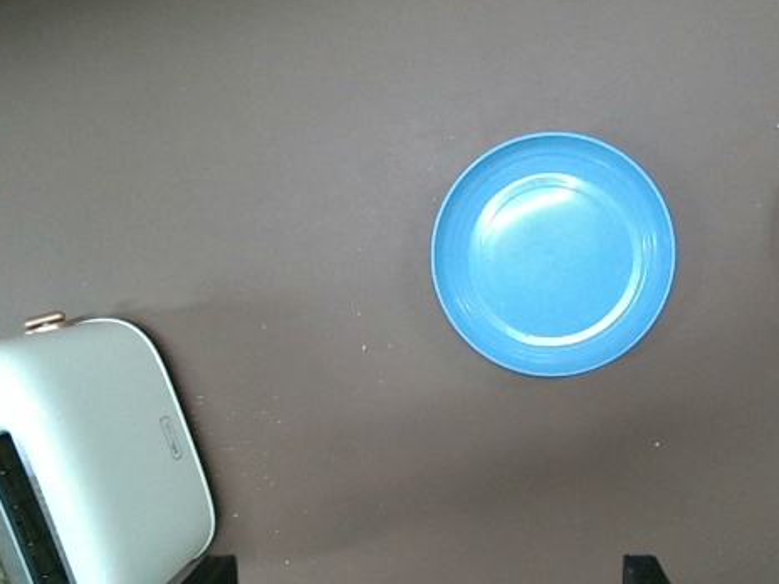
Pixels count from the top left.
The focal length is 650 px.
Tell me if the blue plate is wider than 280 mm.
No
Identify whichever of the blue plate and the toaster lies farther from the camera.
The blue plate
how far is the blue plate at column 553, row 240 from the toaster at column 59, row 417 in real life
Roughly is fine.
387 mm
